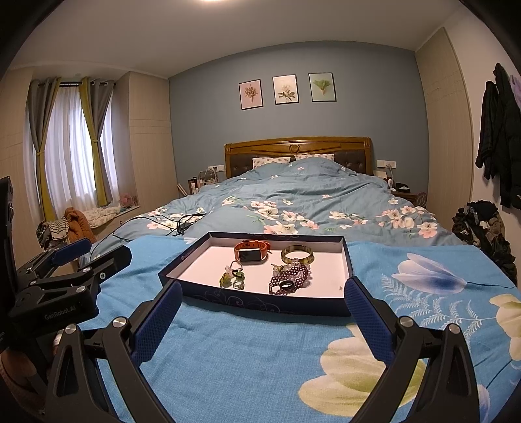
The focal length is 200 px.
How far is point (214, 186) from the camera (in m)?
1.880
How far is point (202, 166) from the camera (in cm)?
270.1
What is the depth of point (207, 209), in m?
1.225
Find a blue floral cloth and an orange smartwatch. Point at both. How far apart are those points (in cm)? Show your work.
Blue floral cloth: at (223, 363), depth ≈ 17.4 cm
Orange smartwatch: at (248, 252), depth ≈ 36.7 cm
Gap in the image plane ≈ 10.0 cm
Depth gap = 36.7 - 17.4 = 19.3 cm
Total distance = √(gap in the image plane² + depth gap²) = √(10.0² + 19.3²) = 21.7 cm
